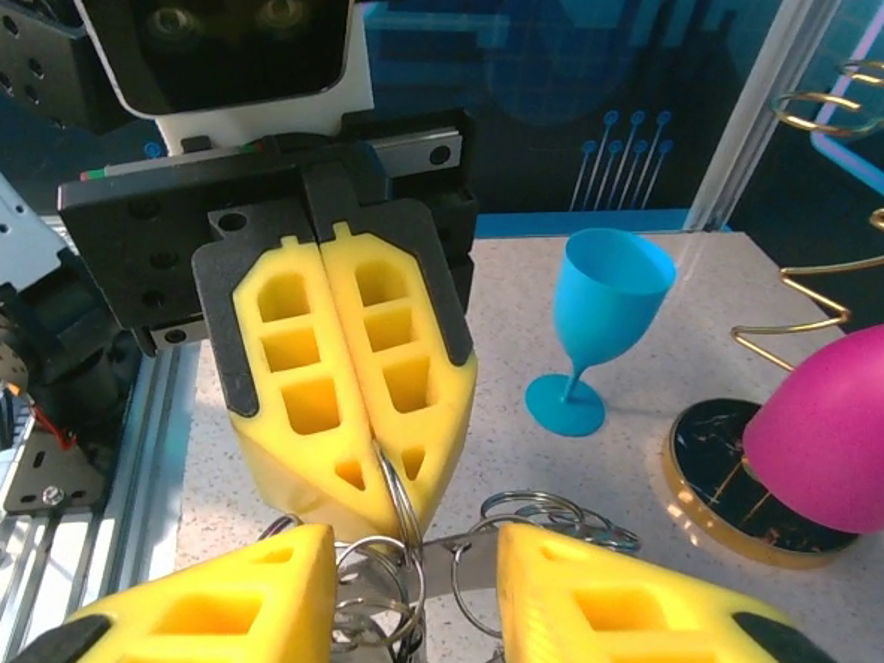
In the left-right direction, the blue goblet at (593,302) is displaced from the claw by 5 inches to the right.
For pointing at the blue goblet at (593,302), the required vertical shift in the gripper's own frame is down.
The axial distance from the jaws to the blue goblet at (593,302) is 13 inches.
